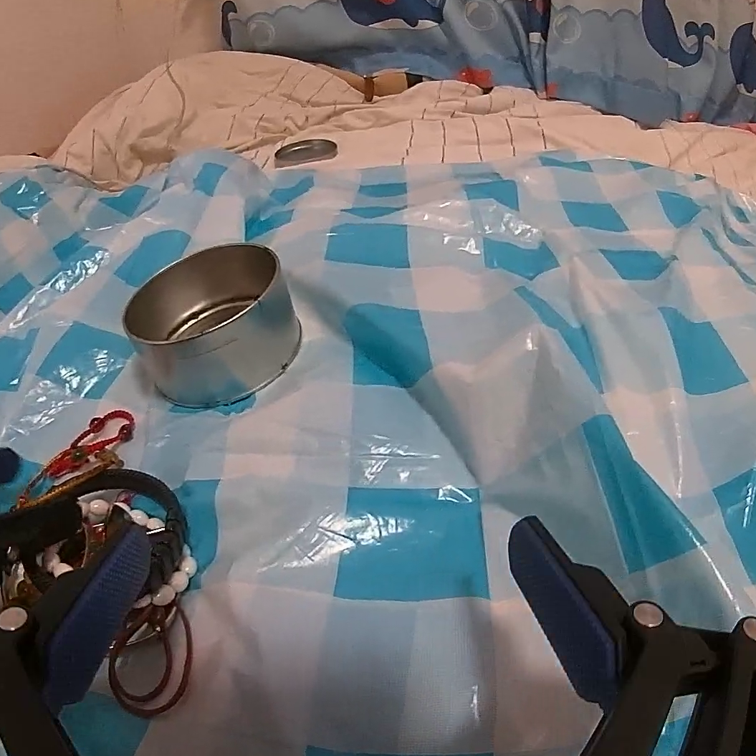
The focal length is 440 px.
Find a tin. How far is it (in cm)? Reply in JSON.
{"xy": [216, 331], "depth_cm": 20.8}
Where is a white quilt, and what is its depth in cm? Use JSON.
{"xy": [398, 116], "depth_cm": 67.7}
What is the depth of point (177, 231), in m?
0.334
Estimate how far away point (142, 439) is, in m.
0.232
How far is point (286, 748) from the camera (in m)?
0.101
